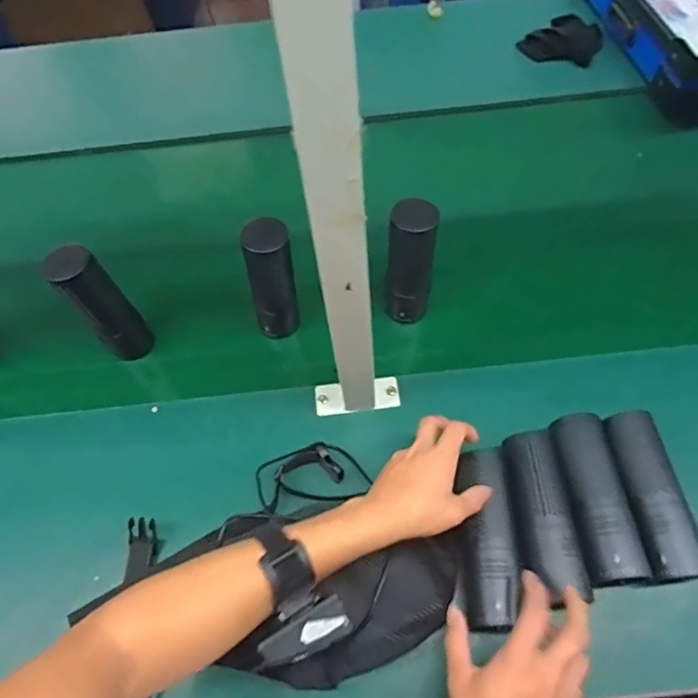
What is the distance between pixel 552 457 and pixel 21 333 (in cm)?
70.1

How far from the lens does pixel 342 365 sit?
1.743 feet

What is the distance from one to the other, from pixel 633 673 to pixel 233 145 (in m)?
1.055

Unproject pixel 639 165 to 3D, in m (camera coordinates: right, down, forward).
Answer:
(0.457, -0.290, 0.840)

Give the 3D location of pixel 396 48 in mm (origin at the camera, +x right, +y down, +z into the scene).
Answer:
(99, -630, 1116)

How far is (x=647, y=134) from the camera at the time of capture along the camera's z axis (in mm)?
878

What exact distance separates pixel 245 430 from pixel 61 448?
237mm

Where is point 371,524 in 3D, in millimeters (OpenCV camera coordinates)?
(19, 144, 436)

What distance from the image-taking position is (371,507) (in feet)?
1.471

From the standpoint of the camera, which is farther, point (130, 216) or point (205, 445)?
point (130, 216)

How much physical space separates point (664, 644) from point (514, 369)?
0.316 m

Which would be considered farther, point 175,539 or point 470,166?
point 470,166

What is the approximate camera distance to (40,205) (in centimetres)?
99.0

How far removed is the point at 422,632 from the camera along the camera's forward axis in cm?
50.8

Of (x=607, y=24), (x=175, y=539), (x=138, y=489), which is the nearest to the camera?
(x=175, y=539)

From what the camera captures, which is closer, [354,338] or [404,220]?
[354,338]

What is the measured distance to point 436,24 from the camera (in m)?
1.080

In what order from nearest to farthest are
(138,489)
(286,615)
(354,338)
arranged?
(286,615) < (354,338) < (138,489)

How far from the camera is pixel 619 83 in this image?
3.109 ft

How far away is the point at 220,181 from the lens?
1.111m

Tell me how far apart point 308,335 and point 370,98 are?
65.8cm

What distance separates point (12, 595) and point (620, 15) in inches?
53.19

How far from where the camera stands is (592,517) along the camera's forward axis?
20.05 inches
